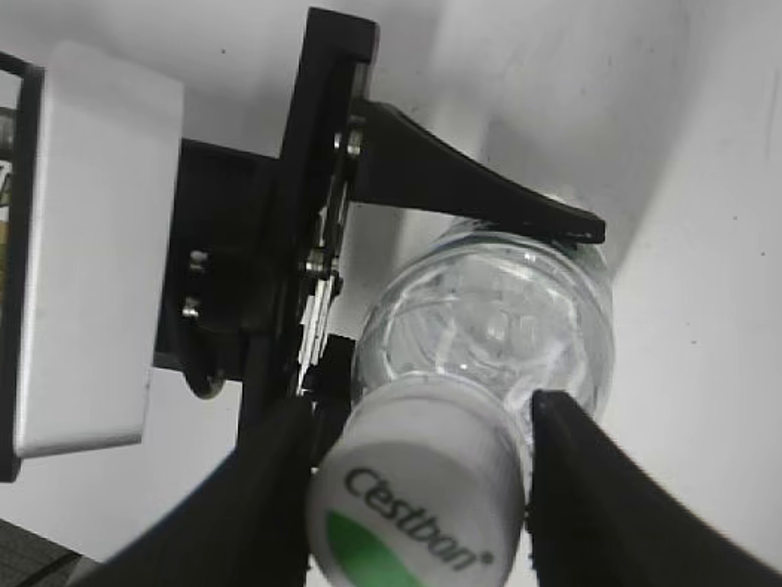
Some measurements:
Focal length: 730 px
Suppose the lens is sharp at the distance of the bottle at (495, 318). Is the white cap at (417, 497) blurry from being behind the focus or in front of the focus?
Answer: In front of the focus
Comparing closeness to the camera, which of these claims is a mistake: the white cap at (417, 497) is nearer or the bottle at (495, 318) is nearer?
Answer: The bottle is nearer
